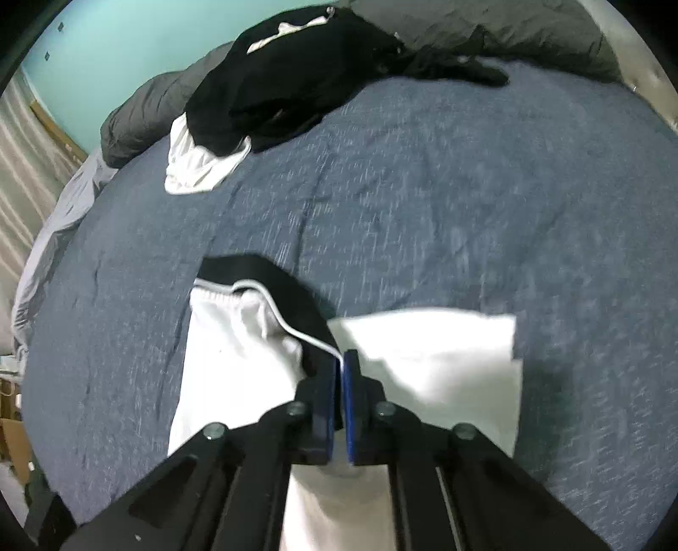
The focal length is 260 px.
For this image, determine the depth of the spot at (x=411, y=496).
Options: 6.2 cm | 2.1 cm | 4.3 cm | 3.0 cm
4.3 cm
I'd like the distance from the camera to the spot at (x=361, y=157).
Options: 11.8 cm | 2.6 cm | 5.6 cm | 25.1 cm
25.1 cm
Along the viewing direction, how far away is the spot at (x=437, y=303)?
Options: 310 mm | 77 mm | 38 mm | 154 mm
154 mm
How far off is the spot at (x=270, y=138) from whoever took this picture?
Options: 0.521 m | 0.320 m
0.320 m
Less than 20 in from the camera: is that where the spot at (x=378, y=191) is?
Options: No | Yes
Yes
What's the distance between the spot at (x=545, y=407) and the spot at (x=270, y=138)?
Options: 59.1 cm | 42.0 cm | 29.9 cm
42.0 cm
